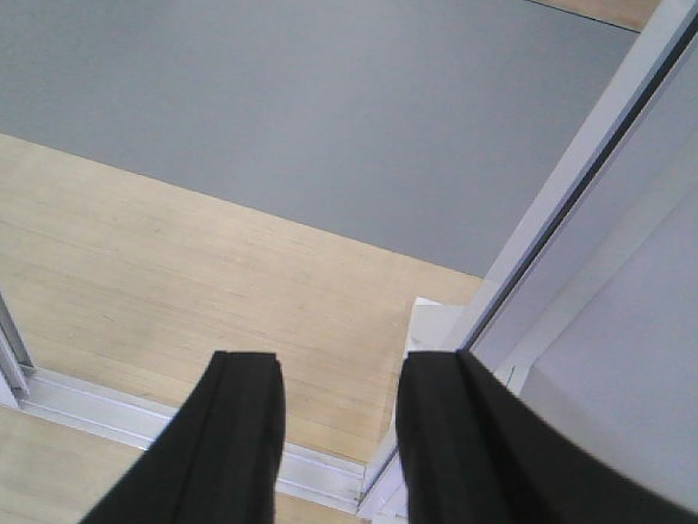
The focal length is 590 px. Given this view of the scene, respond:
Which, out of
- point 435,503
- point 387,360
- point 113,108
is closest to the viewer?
point 435,503

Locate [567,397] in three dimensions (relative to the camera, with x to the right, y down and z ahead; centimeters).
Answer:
(21.7, 13.4, 60.2)

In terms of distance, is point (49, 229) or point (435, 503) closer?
point (435, 503)

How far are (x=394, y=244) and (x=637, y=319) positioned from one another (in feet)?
3.142

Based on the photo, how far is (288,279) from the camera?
1.304m

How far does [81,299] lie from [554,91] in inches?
63.78

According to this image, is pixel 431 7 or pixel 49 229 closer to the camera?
pixel 49 229

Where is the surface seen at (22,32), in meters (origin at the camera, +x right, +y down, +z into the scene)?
(-0.929, -0.653, 1.669)

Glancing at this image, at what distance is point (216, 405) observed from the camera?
4.04 inches

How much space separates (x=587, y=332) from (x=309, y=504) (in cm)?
66.9

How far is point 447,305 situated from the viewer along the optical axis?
4.260 ft

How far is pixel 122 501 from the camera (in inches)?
3.14

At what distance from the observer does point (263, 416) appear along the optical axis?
10.2 cm

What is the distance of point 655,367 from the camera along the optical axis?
1.448 ft

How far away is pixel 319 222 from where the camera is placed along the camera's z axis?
1.445 metres

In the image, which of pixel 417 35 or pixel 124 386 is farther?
pixel 417 35

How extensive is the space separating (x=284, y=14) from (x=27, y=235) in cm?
117.3

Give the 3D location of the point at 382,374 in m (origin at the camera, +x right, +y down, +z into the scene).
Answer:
(0.069, 0.226, 1.208)

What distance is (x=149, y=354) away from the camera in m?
1.133

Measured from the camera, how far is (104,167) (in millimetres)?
1398

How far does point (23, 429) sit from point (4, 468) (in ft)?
0.216

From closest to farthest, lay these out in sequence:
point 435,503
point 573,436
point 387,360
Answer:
point 435,503 < point 573,436 < point 387,360

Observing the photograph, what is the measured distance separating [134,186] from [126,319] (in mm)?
364
